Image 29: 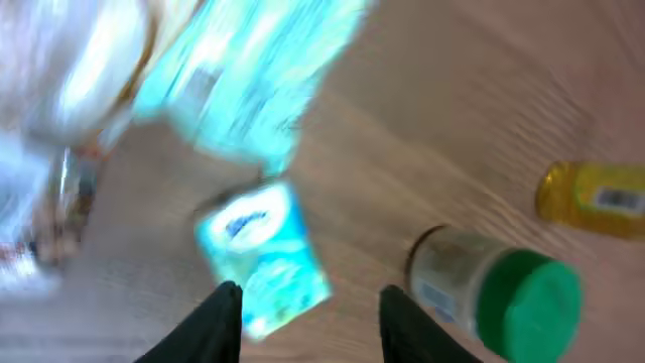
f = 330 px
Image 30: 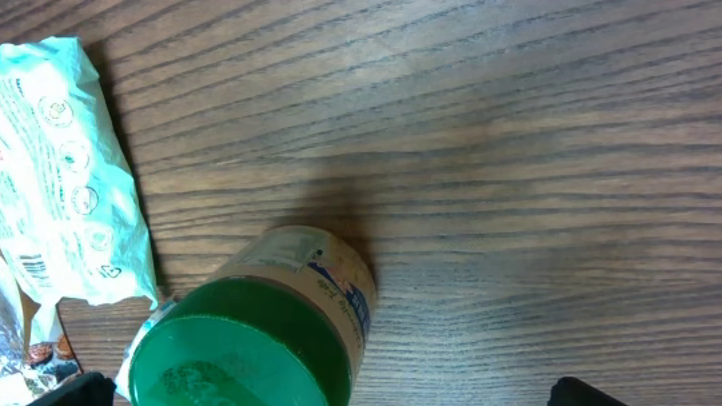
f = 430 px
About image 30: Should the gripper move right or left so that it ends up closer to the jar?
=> Left
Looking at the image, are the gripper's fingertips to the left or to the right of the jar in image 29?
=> Left
